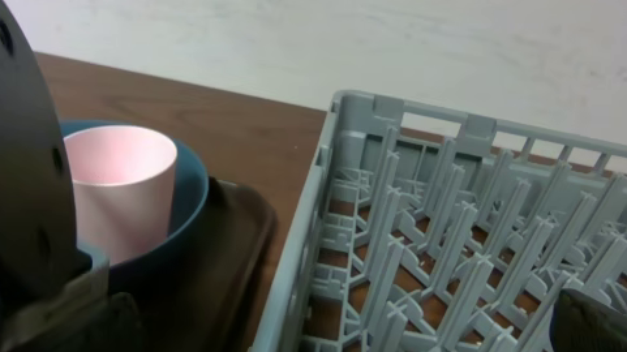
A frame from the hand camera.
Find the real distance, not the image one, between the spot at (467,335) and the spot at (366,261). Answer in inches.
About 3.4 in apart.
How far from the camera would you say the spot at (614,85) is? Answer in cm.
Roughly 52.9 cm from the viewpoint.
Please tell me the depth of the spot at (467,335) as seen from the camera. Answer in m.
The camera is 0.291 m from the spot at (467,335).
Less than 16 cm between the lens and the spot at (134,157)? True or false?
false
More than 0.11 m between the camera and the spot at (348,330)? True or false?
true
